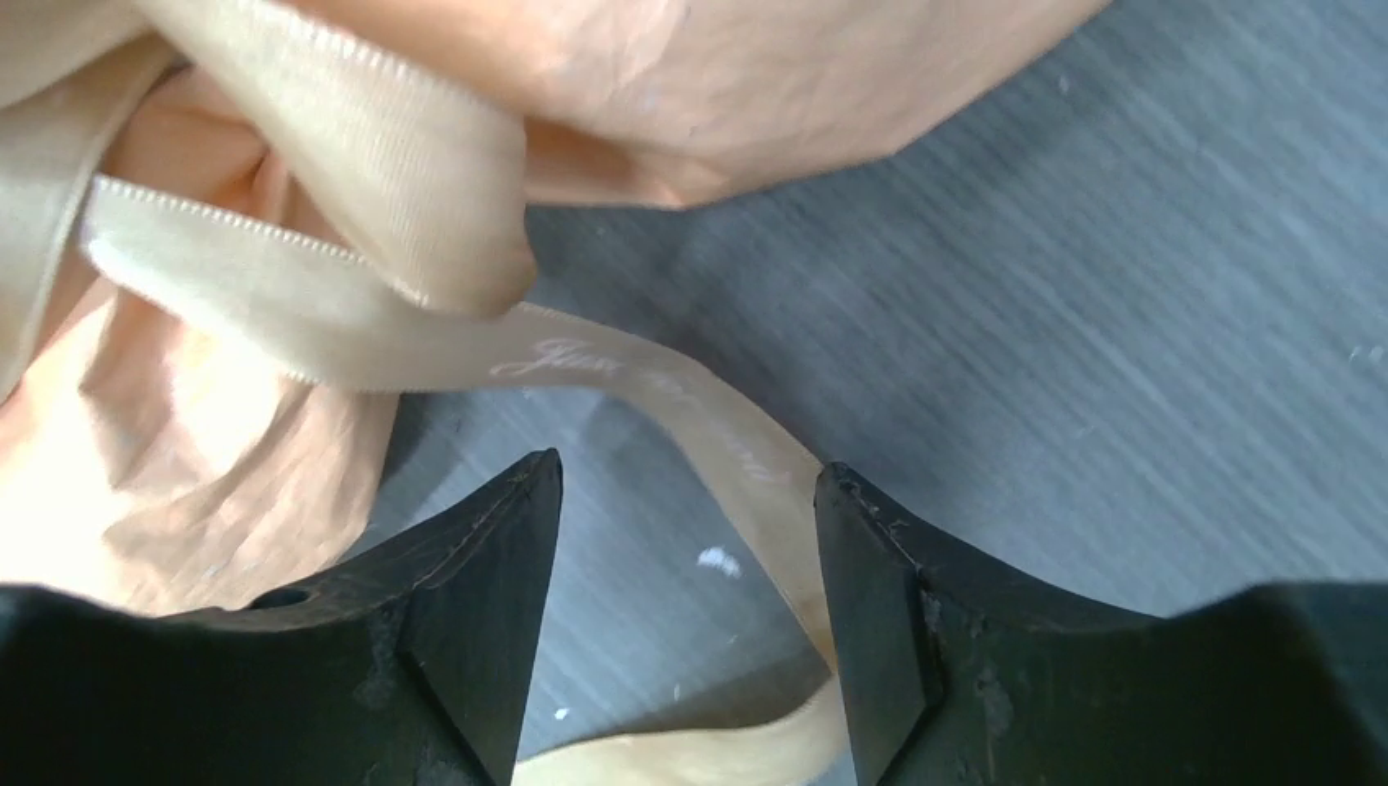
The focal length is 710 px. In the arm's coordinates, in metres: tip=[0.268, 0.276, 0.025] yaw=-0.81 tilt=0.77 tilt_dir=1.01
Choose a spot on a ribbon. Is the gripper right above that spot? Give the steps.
Ribbon: at (630, 369)
Where the gripper would land: (695, 463)
Offset right in the image ≈ -0.012 m
Offset up in the image ≈ 0.022 m
Image right, in the arm's axes = (cos(yaw), sin(yaw)) = (cos(-0.81), sin(-0.81)) = (0.689, -0.724)
Image up, in the arm's axes = (-sin(yaw), cos(yaw)) = (0.724, 0.689)
Move = offset right * image right + offset up * image up = -0.012 * (0.689, -0.724) + 0.022 * (0.724, 0.689) = (0.008, 0.024) m
Target = tip + move = (0.268, 0.276) + (0.008, 0.024) = (0.276, 0.300) m
Length of the move = sqrt(0.008^2 + 0.024^2) = 0.025 m
Lined up (within 0.02 m)? 0.025 >= 0.02, so no
